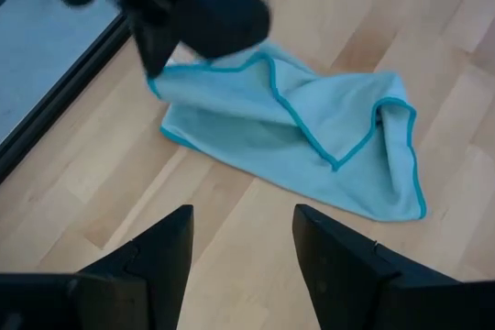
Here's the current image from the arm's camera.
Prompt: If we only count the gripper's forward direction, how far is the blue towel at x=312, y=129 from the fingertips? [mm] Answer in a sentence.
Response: Looking down the gripper's axis, the fingertips are behind the blue towel at x=312, y=129 by 249 mm.

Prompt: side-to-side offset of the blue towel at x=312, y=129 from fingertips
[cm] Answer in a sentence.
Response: For the fingers to line up with the blue towel at x=312, y=129, the hand should shift 10.0 cm to the right.

